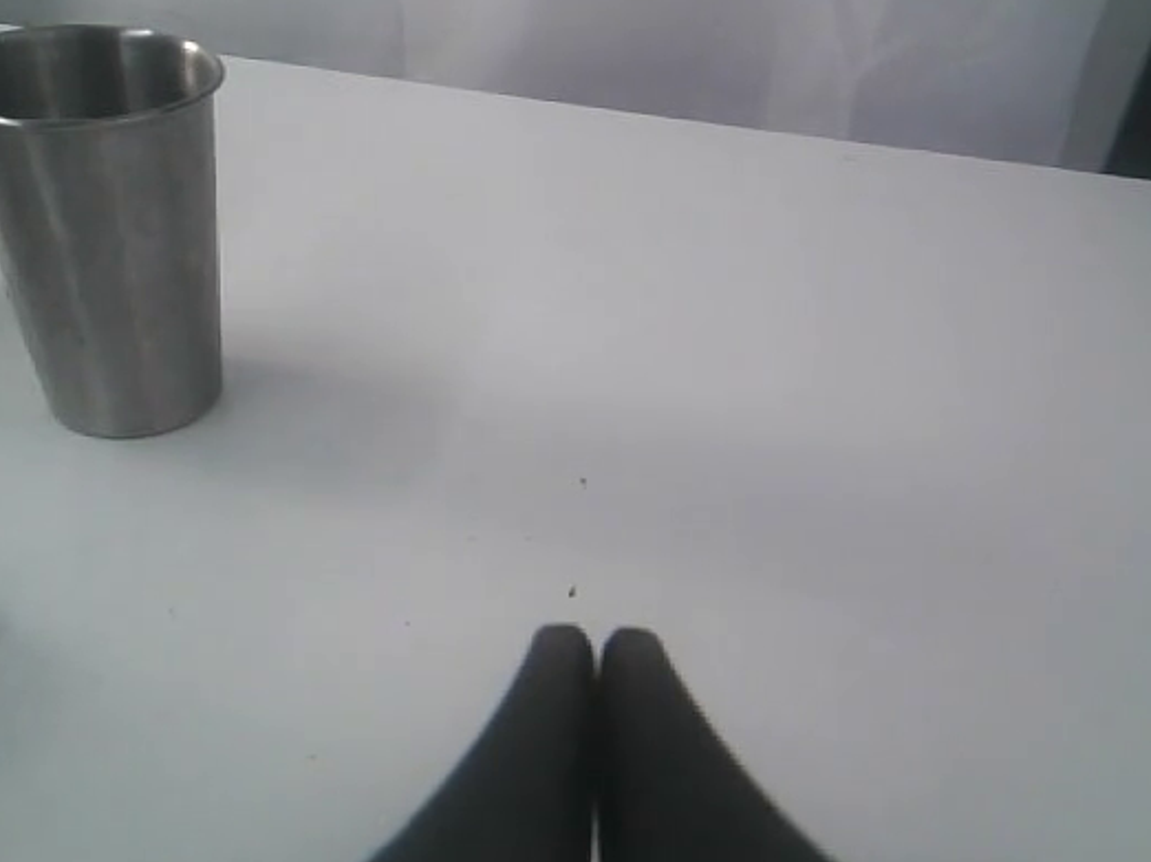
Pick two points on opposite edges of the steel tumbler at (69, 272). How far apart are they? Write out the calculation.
Real size ≈ 13.9 cm
Opposite edges: (69, 25), (69, 428)
Size in the image = 428 − 25 = 403 px
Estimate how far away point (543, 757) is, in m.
0.088
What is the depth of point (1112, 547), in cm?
39.7
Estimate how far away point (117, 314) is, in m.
0.361
